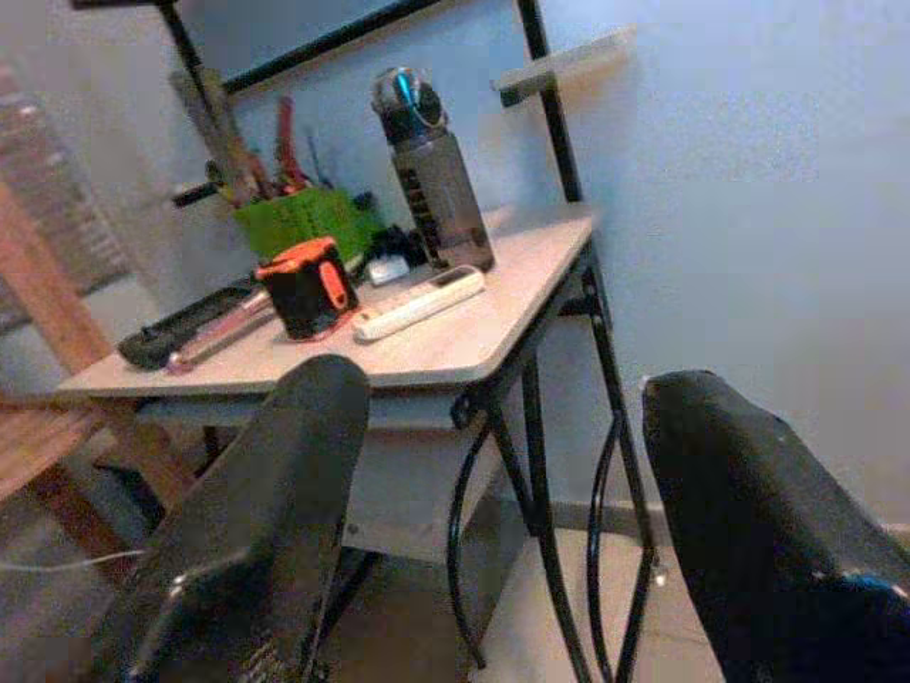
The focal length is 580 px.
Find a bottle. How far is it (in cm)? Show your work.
Pixel: (428, 160)
Edges: (401, 182), (463, 161)
Size in pixels = sqrt((463 - 401)**2 + (182 - 161)**2) = 65 px
True size ~ 6.8 cm
Depth = focal length * true size / size in pixels = 580 * 6.8 / 65 = 60.7 cm
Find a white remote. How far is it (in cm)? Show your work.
Pixel: (459, 283)
Edges: (354, 332), (481, 274)
Size in pixels = sqrt((481 - 354)**2 + (332 - 274)**2) = 140 px
True size ~ 13.9 cm
Depth = focal length * true size / size in pixels = 580 * 13.9 / 140 = 57.6 cm
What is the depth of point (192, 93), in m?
0.825
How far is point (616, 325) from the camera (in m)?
0.881
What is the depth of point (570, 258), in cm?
63.7
